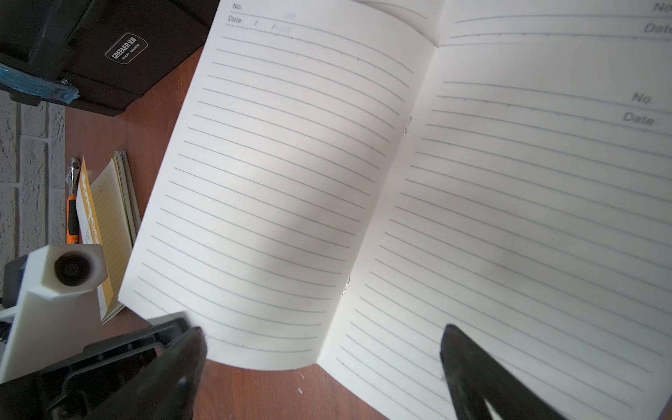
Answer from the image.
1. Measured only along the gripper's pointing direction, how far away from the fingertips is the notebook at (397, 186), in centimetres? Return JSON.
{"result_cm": 8.2}
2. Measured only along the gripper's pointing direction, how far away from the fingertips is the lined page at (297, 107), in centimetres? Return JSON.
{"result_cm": 10.3}
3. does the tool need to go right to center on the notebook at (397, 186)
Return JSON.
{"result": true}
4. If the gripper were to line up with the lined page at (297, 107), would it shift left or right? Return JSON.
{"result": "left"}
